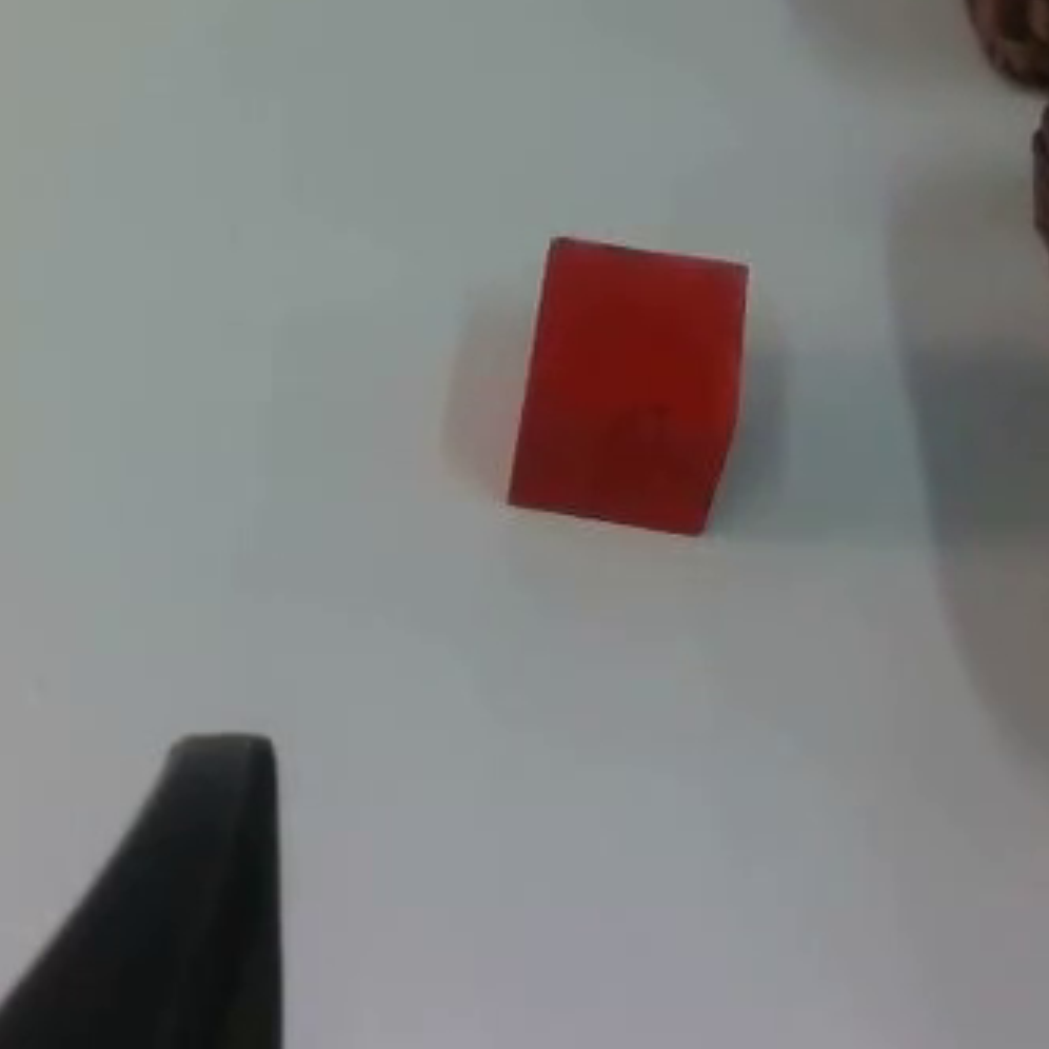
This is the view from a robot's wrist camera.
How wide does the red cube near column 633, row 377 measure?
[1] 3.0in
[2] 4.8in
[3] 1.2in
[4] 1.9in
[4] 1.9in
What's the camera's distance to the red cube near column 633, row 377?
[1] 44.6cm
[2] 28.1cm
[1] 44.6cm
